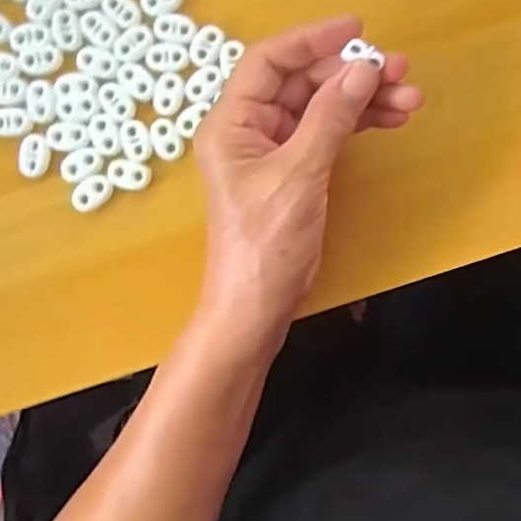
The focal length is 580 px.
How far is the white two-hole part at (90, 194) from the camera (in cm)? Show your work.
Opposite edges: (73, 207), (108, 180)
Physical size ≈ 2.4 cm
Size in the image = √((108 - 73)² + (207 - 180)²) = 44 px
Distance = focal length × physical size / size in the image = 580 × 2.4 / 44 = 31.6 cm
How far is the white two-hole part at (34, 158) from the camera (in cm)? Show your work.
Opposite edges: (34, 133), (34, 178)
Physical size ≈ 2.4 cm
Size in the image = 178 - 133 = 45 px
Distance = focal length × physical size / size in the image = 580 × 2.4 / 45 = 30.9 cm
